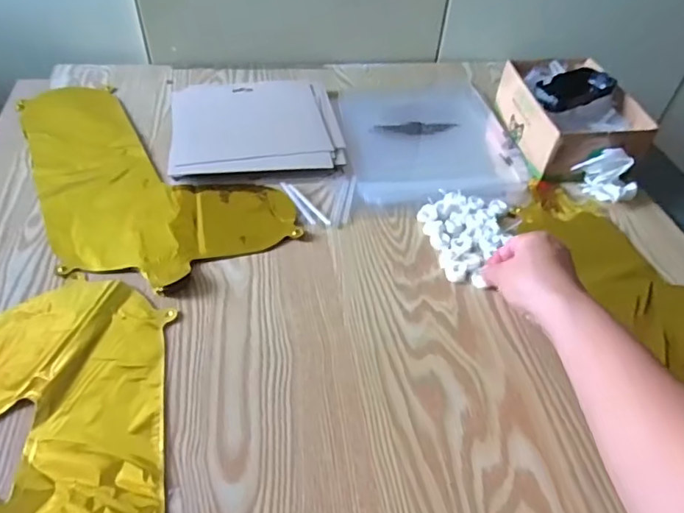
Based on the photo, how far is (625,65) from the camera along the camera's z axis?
100.5cm

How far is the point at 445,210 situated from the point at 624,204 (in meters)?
0.224

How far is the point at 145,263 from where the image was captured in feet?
1.642

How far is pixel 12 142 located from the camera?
630mm

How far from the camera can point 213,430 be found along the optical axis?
39.6cm

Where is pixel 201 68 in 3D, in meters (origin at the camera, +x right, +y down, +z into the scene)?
(-0.216, -0.288, 0.776)

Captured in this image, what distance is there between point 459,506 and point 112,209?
1.495 feet

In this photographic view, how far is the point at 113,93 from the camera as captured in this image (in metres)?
0.724

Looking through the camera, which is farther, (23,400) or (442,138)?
(442,138)

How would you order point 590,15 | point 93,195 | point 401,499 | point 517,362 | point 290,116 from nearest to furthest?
point 401,499 → point 517,362 → point 93,195 → point 290,116 → point 590,15

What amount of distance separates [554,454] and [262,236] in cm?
33.8

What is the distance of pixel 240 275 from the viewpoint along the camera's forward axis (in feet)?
1.660

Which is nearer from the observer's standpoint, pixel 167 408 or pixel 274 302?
pixel 167 408

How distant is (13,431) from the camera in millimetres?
382

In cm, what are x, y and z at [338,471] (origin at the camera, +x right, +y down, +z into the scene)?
(-0.3, 16.0, 37.8)

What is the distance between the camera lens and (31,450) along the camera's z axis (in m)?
0.370

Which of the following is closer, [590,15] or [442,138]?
[442,138]

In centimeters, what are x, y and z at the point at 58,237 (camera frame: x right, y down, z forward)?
(-29.8, -2.0, 52.5)

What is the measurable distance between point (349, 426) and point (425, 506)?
0.261 ft

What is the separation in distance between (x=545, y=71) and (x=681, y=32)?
0.425 m

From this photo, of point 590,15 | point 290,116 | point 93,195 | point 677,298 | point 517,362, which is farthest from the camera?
point 590,15

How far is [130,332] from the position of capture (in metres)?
0.448

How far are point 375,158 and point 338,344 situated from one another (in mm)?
286
